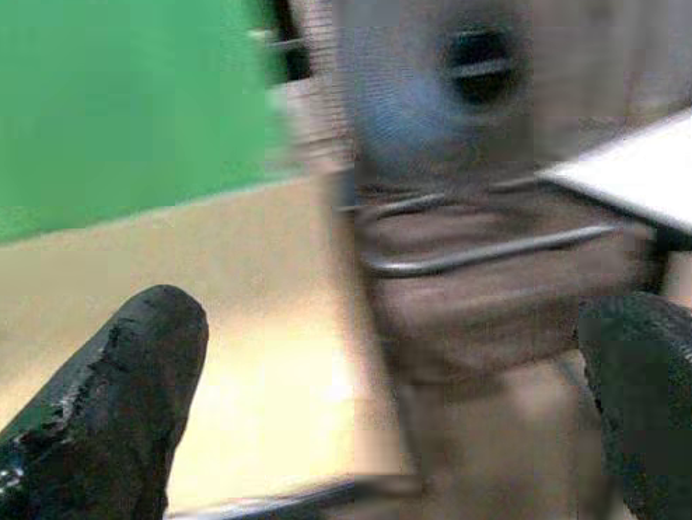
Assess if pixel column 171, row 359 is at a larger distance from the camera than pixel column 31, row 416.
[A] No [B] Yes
[B]
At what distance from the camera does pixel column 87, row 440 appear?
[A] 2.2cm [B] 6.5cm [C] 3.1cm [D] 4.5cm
[B]
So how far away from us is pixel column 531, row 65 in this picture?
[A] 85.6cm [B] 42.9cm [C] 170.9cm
[A]
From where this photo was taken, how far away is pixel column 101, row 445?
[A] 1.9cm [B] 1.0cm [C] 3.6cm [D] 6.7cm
[D]
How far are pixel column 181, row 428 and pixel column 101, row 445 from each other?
1.9cm
